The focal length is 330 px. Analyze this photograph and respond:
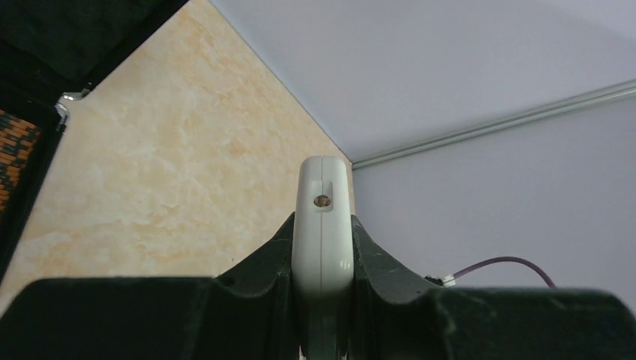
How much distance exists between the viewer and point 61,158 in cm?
30.2

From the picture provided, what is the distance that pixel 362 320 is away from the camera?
84mm

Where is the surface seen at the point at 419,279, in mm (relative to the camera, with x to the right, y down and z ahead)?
(24, 25, 80)

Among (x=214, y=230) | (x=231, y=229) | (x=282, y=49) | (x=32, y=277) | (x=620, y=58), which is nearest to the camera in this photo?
(x=32, y=277)

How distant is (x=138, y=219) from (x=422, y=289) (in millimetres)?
365

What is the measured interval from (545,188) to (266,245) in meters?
0.967

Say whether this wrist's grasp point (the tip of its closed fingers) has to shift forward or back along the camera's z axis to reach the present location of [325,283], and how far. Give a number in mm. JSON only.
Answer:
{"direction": "back", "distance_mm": 63}

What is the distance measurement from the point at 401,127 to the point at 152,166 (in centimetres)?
76.5

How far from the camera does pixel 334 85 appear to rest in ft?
2.716

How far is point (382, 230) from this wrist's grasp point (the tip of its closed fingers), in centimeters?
89.3

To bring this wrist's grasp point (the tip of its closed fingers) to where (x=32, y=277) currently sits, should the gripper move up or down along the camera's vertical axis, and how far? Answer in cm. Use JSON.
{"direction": "down", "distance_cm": 6.0}

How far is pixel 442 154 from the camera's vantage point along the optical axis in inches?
40.47

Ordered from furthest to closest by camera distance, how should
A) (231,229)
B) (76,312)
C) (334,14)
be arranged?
1. (334,14)
2. (231,229)
3. (76,312)

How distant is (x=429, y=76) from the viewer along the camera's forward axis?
814mm

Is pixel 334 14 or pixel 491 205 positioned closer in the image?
pixel 334 14

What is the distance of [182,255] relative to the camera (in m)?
0.398

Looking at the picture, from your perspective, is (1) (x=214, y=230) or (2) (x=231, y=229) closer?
(1) (x=214, y=230)

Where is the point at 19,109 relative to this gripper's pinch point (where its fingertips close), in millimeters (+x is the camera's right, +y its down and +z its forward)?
(-236, -74, 100)

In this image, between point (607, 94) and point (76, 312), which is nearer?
point (76, 312)

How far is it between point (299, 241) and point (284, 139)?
0.627 m

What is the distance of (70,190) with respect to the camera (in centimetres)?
30.1

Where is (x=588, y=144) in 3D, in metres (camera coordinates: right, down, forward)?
(0.705, -0.095, 0.851)

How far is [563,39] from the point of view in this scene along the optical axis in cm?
72.3

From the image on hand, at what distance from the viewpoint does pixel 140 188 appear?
1.208 ft

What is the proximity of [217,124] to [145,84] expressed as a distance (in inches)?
4.95

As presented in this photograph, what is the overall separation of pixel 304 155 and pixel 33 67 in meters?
0.559

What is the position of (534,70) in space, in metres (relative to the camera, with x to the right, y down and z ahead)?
(0.530, -0.274, 0.805)
